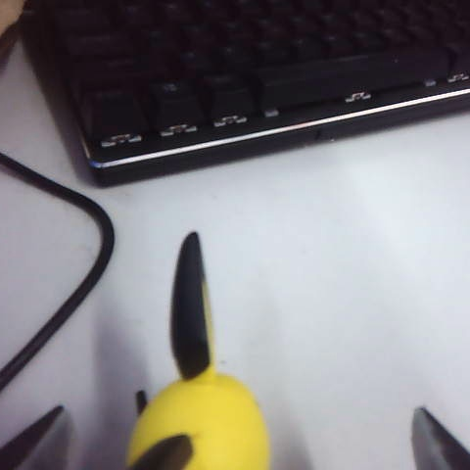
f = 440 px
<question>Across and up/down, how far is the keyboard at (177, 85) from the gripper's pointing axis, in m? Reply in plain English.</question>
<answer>In the end effector's frame, pointing the fingers straight at the keyboard at (177, 85) calls for a shift of 0.034 metres to the left and 0.045 metres up.</answer>
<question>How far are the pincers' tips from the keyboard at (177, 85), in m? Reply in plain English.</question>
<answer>The gap between the jaw tips and the keyboard is about 0.134 metres.</answer>
